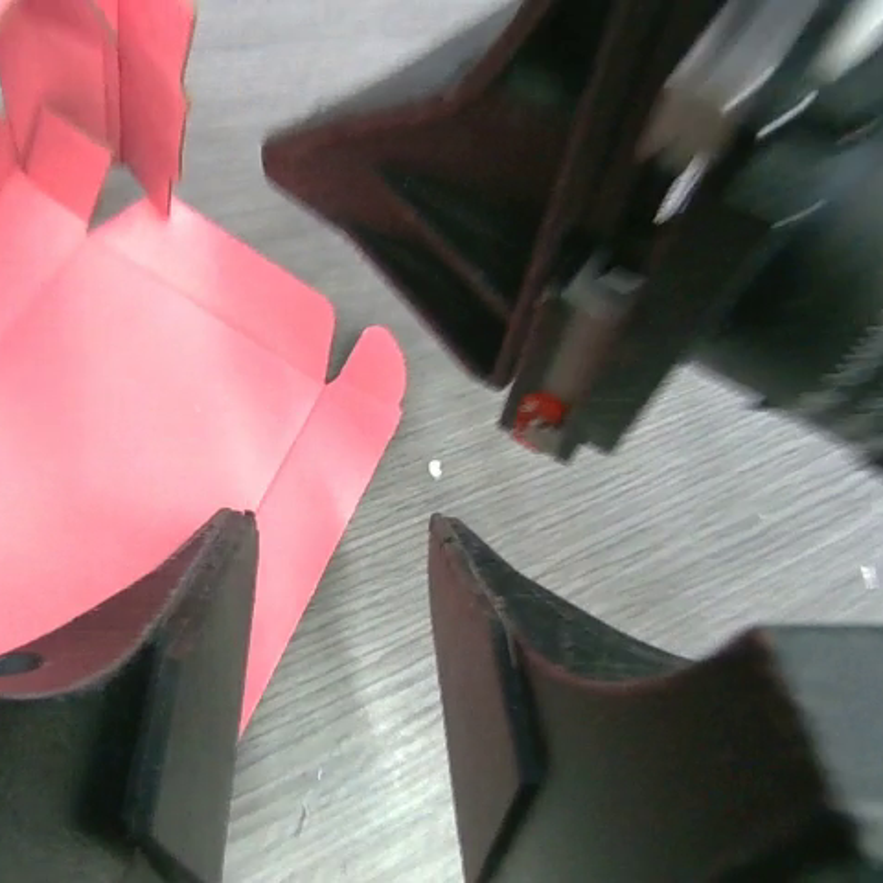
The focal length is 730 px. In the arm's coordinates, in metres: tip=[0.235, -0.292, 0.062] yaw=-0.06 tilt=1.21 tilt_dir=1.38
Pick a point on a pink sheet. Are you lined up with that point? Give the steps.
Pink sheet: pixel (17, 396)
Where the gripper would land if lowered vertically: (273, 569)
Error right in the picture ~ -0.071 m
Error up in the picture ~ 0.041 m
Picture right, in the arm's axes = (cos(yaw), sin(yaw)) = (cos(-0.06), sin(-0.06)) = (0.998, -0.060)
Picture up, in the arm's axes = (-sin(yaw), cos(yaw)) = (0.060, 0.998)
Move = error right * picture right + error up * picture up = -0.071 * (0.998, -0.060) + 0.041 * (0.060, 0.998) = (-0.068, 0.045) m
Target = tip + move = (0.235, -0.292) + (-0.068, 0.045) = (0.167, -0.247) m
Distance to move = sqrt((-0.068)**2 + 0.045**2) = 0.082 m
Lined up (within 0.02 m)? 0.082 >= 0.02, so no
